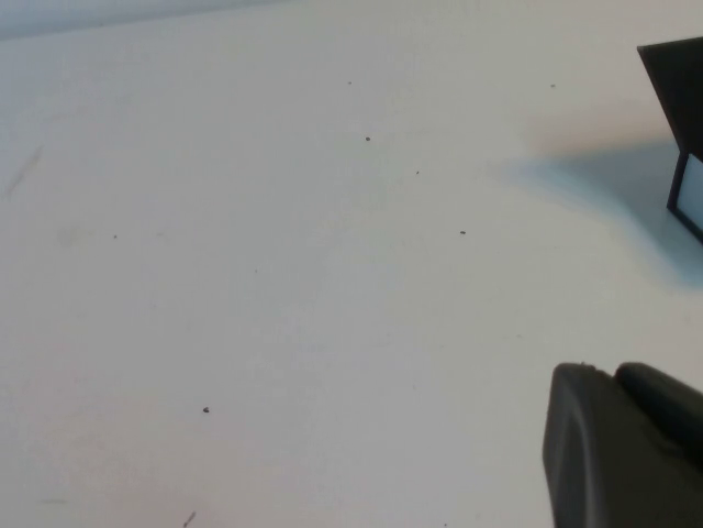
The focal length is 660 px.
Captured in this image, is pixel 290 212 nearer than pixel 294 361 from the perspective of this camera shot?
No

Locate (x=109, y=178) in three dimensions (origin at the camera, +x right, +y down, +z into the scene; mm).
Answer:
(-165, -65, 463)

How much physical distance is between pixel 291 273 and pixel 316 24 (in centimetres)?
36.7

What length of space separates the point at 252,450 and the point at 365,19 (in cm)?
47.9

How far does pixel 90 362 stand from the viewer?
0.328m

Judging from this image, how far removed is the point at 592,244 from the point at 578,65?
0.216 meters

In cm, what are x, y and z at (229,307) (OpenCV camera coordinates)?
(-6.1, 1.8, 34.5)

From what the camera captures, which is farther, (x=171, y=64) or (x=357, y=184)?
(x=171, y=64)

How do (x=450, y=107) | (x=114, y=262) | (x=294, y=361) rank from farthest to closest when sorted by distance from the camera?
(x=450, y=107) > (x=114, y=262) > (x=294, y=361)

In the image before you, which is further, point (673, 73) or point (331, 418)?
point (673, 73)

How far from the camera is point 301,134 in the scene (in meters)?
0.476

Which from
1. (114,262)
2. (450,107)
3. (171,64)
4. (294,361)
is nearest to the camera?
(294,361)

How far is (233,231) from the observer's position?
1.298ft

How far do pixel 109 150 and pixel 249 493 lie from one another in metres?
0.326

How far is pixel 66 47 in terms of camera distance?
2.235ft

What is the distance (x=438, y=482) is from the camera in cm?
25.3

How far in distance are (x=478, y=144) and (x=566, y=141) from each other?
0.054 m

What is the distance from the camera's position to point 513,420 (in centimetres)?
26.9

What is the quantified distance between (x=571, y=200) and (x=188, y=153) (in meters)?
0.264

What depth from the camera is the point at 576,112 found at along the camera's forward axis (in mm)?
449

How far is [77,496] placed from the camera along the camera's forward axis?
0.270 m

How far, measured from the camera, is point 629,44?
0.518m

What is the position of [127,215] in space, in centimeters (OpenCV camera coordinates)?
(-14.0, -3.7, 42.5)
